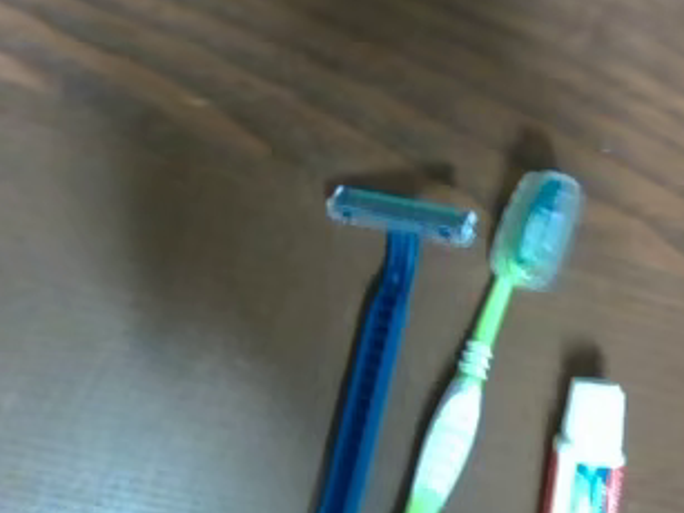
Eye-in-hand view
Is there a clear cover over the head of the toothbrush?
Yes, there is.
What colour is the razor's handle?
Dark blue
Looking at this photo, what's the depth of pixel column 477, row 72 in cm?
23.1 cm
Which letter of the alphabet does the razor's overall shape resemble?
The razor is shaped like the letter T.
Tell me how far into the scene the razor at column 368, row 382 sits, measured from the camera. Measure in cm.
21.8 cm
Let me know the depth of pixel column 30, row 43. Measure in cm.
21.1 cm
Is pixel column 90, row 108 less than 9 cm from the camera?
No
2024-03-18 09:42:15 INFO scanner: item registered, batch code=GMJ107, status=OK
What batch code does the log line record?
The batch code recorded is GMJ107.
